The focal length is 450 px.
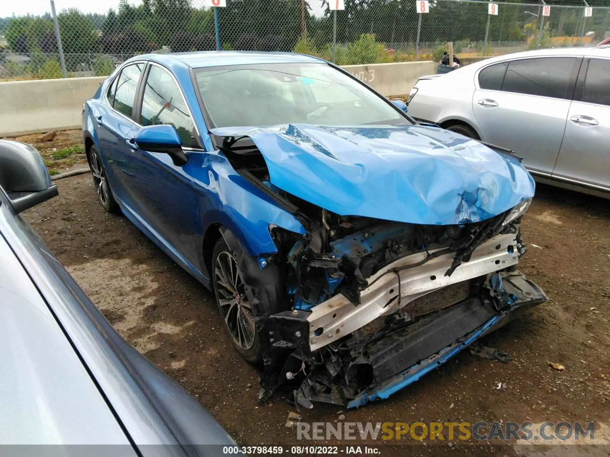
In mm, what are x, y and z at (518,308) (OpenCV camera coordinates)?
(1333, 498, 2809)

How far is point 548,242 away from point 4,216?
4.37 meters

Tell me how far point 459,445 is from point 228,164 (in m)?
1.95

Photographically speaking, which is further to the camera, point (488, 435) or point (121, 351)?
point (488, 435)

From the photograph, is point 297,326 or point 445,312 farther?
point 445,312

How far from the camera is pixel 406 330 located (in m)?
2.56

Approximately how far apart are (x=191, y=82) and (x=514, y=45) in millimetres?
16613

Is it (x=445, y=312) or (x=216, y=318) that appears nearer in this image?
(x=445, y=312)

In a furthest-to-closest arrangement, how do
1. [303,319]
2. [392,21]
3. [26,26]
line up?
[392,21], [26,26], [303,319]

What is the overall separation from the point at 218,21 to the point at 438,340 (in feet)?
29.3

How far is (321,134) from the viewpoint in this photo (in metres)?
2.68

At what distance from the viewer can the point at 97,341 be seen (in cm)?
135

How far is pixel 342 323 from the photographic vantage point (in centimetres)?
226

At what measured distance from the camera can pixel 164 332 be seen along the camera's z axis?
123 inches

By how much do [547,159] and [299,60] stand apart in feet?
9.69

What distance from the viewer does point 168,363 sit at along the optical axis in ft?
9.30

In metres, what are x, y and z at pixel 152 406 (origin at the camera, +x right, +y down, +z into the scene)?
(-0.41, 0.48, 1.22)

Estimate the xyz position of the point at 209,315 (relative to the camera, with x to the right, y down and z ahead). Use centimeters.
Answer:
(-70, 63, 329)

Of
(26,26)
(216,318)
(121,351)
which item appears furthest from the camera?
(26,26)

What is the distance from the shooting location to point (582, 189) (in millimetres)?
4742

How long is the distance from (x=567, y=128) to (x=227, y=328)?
4049 millimetres

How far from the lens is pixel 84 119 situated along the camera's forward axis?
198 inches

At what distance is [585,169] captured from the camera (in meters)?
4.63
